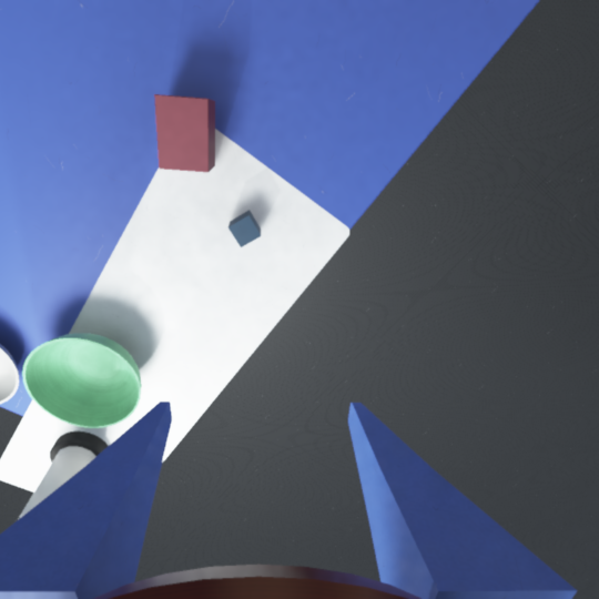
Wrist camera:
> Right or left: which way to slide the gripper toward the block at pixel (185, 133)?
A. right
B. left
B. left
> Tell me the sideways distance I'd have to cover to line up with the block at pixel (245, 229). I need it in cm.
Left by 2.0 centimeters
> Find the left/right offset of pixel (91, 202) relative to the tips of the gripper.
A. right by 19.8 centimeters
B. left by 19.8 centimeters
B. left by 19.8 centimeters
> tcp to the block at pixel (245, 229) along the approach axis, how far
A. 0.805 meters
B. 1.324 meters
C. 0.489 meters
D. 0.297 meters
D. 0.297 meters
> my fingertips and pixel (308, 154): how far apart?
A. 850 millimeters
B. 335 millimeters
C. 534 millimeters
B. 335 millimeters
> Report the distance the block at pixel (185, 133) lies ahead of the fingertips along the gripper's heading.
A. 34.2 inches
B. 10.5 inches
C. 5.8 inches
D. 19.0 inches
B. 10.5 inches
